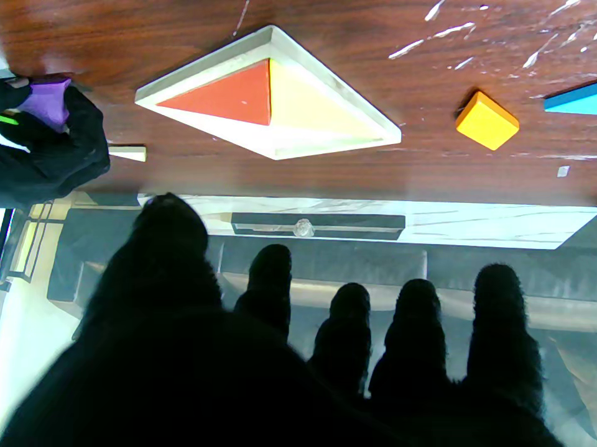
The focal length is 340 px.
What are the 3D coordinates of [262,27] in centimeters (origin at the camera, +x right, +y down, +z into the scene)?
(-1.9, -10.7, 18.3)

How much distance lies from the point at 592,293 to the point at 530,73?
50.8 centimetres

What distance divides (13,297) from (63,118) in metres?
0.757

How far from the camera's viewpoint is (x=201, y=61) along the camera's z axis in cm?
21.1

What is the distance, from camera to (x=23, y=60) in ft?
0.801

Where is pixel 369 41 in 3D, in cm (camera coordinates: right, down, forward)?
(4.0, -10.2, 18.7)

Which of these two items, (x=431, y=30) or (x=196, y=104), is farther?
(x=196, y=104)

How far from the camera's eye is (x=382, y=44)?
188 millimetres

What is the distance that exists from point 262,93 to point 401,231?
46.1 cm

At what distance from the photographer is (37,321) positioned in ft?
2.587

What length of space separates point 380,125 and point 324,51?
8.4cm

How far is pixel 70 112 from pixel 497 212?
1.937ft

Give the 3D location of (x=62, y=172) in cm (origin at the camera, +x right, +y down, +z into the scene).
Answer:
(-18.4, -4.0, 27.3)

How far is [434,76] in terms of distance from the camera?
0.696 ft

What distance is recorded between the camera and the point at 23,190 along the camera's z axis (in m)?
0.263

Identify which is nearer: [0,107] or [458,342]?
[0,107]

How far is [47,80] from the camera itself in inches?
10.51

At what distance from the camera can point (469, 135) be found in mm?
273

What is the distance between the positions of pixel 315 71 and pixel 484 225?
484mm

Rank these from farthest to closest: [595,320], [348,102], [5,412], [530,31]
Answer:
[5,412]
[595,320]
[348,102]
[530,31]

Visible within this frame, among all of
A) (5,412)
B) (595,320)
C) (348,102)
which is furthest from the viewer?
(5,412)

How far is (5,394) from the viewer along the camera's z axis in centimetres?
77.5

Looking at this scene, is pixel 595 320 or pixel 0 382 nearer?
pixel 595 320
